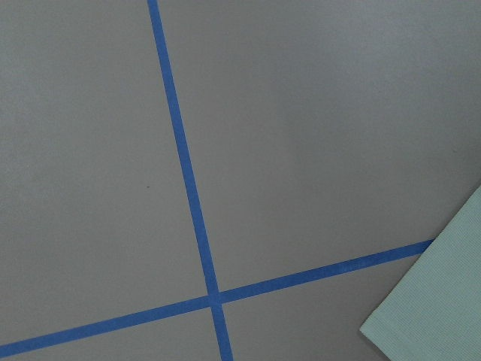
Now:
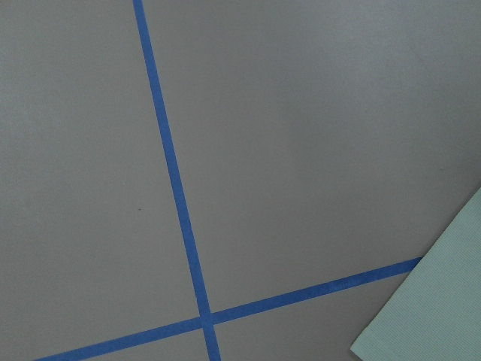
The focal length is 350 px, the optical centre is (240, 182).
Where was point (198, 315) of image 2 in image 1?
[206, 294]
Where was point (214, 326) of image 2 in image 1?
[222, 304]
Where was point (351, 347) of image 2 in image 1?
[360, 328]
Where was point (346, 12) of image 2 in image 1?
out of view
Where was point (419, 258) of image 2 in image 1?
[431, 240]
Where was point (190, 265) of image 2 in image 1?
[199, 244]
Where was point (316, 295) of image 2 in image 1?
[325, 275]
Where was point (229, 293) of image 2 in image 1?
[238, 272]
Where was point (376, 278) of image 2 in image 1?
[386, 260]
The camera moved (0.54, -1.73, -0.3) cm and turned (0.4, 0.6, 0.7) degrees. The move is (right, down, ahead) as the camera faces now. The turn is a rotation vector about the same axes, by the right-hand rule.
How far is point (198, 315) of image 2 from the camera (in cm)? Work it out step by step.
In image 1: (206, 294)
Lens distortion: small
With the camera's turn undone = (206, 294) rotated by (-0.4, -0.6, -0.7) degrees = (204, 297)
Disparity in y = 297 - 315 = -18 px
Pixels from centre = 297 - 182 = 115 px
Depth = (focal length · move down - pixels from centre · move ahead) / disparity = (350 · (-1.73) - 115 · (-0.3)) / (-18) = (-605.5 - (-34.5)) / (-18) = -571 / (-18) = 31.7 cm
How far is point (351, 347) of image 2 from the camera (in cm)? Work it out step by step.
In image 1: (360, 328)
Lens distortion: small
With the camera's turn undone = (360, 328) rotated by (-0.4, -0.6, -0.7) degrees = (358, 329)
Disparity in y = 329 - 347 = -18 px
Pixels from centre = 329 - 182 = 147 px
Depth = (focal length · move down - pixels from centre · move ahead) / disparity = (350 · (-1.73) - 147 · (-0.3)) / (-18) = (-605.5 - (-44.1)) / (-18) = -561.4 / (-18) = 31.2 cm
